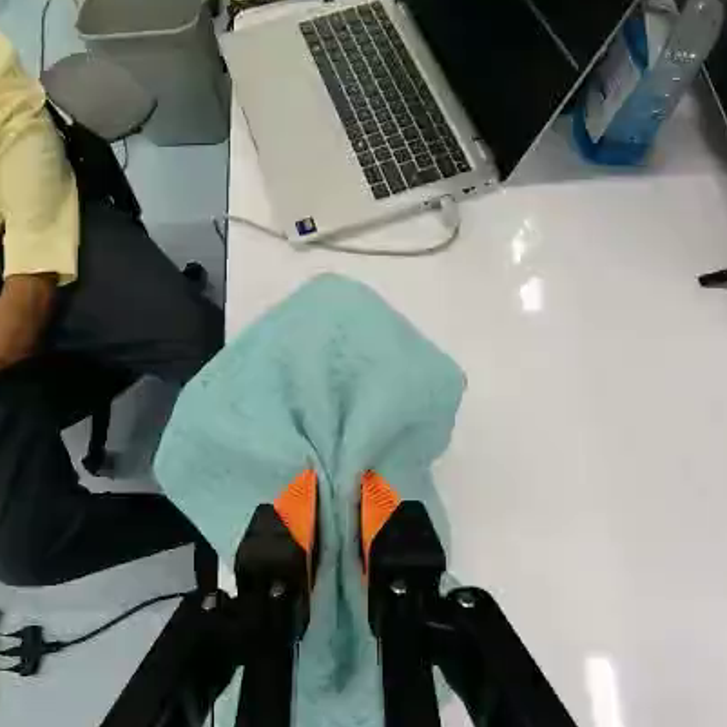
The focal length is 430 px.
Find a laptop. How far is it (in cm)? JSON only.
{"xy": [387, 106], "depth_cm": 46.1}
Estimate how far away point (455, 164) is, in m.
0.43
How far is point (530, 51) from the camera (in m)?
0.38
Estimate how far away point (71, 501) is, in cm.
62.9
